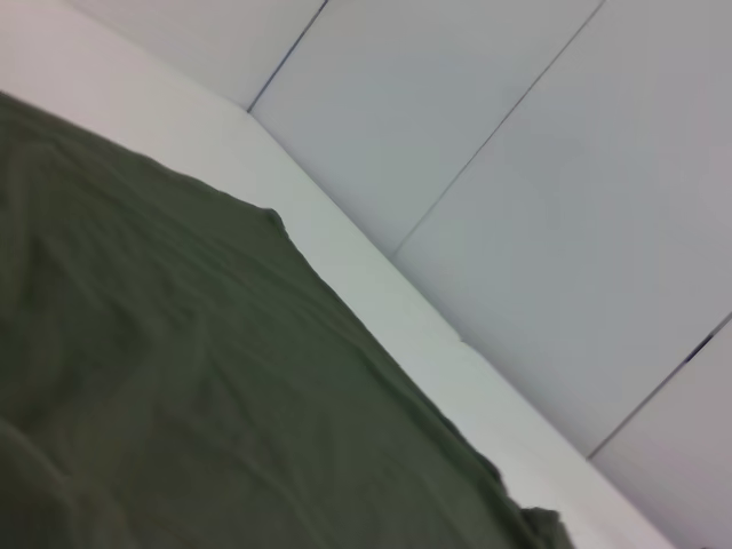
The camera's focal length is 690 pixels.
Is the spot at 78,320 further back in the scene than the spot at 347,373? (Y/N)
N.

Is the spot at 410,30 further back in the scene than the spot at 20,206? (Y/N)
Y.

Is the spot at 267,295 further back in the scene than the spot at 590,525? (Y/N)
N.

Length of the straight line joining the spot at 410,30 and the spot at 488,458?
733 millimeters.

What's the camera depth reading for the spot at 488,458?
594 millimeters.

How far is the spot at 267,295 from the spot at 78,320?
206 millimeters.

How far are the spot at 590,525 and the spot at 347,373 from each other?
284 millimeters.

